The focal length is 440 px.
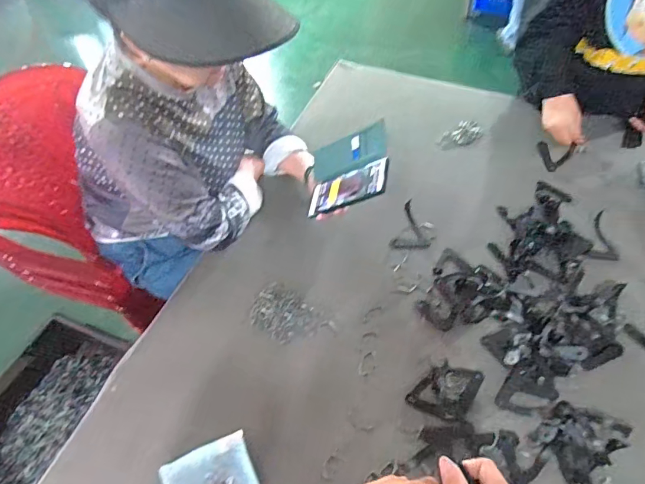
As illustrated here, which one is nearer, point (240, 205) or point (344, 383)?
point (344, 383)

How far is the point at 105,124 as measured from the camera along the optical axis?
668 mm

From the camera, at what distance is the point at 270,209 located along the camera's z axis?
0.926 meters

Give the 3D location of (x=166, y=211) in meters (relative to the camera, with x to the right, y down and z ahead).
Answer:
(-0.269, -0.053, 0.773)

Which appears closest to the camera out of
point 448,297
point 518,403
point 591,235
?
point 518,403

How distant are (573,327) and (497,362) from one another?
13.7 cm

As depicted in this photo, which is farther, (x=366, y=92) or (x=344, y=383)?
(x=366, y=92)

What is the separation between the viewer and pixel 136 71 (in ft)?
2.367

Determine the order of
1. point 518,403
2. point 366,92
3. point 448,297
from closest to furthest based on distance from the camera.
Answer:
point 518,403 < point 448,297 < point 366,92

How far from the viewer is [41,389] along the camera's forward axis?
897 millimetres

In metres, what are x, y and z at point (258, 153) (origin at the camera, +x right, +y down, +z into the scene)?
(-0.144, -0.202, 1.009)

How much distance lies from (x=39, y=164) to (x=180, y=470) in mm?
847

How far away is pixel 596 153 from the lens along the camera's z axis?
928 millimetres

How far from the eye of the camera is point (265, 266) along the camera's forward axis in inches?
33.15

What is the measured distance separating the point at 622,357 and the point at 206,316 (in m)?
0.687

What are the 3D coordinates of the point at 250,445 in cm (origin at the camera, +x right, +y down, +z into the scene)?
(-10.4, 29.6, 64.5)

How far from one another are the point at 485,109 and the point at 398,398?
765mm

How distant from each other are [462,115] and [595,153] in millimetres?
316

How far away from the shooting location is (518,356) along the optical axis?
0.680 m

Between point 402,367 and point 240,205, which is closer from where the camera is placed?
point 402,367

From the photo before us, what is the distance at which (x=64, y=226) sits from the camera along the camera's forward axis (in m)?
1.155

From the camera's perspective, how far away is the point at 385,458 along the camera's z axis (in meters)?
0.629

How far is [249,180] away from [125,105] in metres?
0.307
